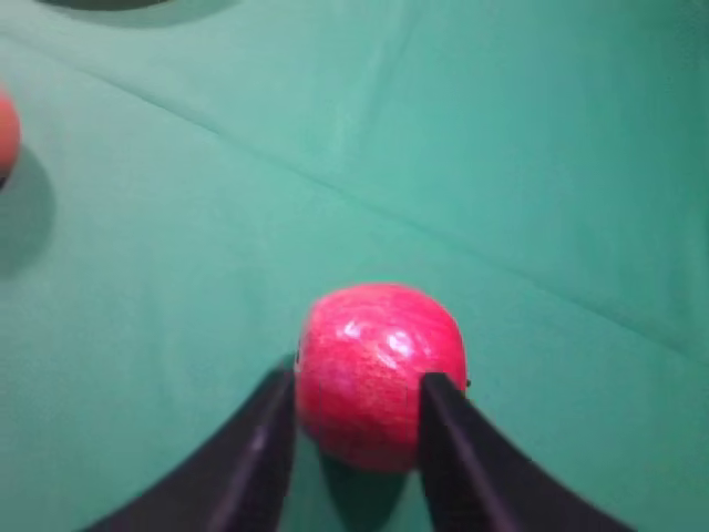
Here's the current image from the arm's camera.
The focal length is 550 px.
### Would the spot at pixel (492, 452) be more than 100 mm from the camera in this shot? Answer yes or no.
No.

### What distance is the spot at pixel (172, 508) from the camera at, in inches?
Around 2.7 in.

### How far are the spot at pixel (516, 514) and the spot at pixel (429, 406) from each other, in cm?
Around 3.8 cm.

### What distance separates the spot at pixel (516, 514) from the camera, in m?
Around 0.068 m.

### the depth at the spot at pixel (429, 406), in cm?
Around 10.6 cm.

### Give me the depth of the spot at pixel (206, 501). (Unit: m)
Around 0.071 m.

